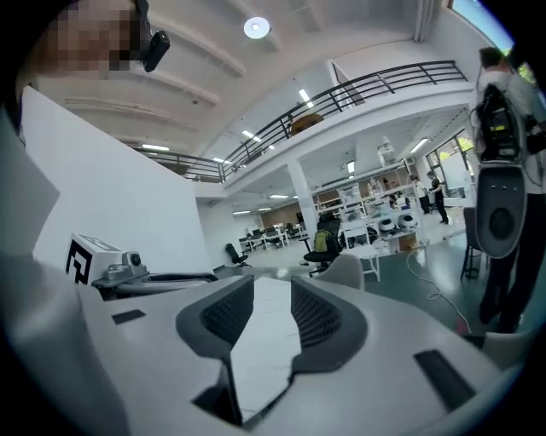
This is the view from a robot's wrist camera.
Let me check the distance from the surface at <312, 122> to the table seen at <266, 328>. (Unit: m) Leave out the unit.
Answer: 3.68
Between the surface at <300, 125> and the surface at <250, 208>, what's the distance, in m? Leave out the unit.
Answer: 3.96
